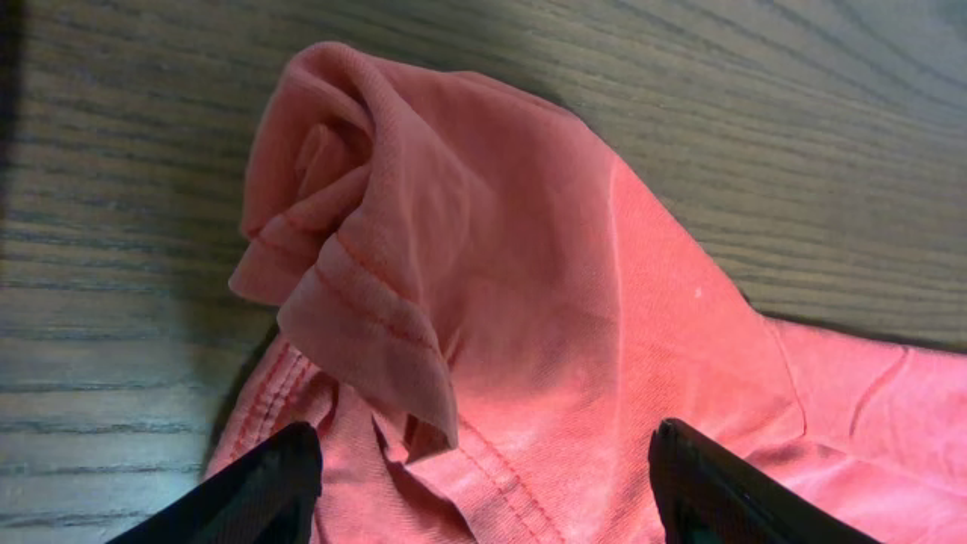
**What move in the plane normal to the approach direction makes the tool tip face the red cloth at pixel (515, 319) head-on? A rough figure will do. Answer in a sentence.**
The move is 1 cm to the right and 1 cm up.

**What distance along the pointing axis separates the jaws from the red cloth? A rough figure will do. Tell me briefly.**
3 cm more.

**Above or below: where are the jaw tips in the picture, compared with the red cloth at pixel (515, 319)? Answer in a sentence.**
In the picture, the jaw tips are below the red cloth at pixel (515, 319).

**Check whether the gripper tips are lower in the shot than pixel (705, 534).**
No.

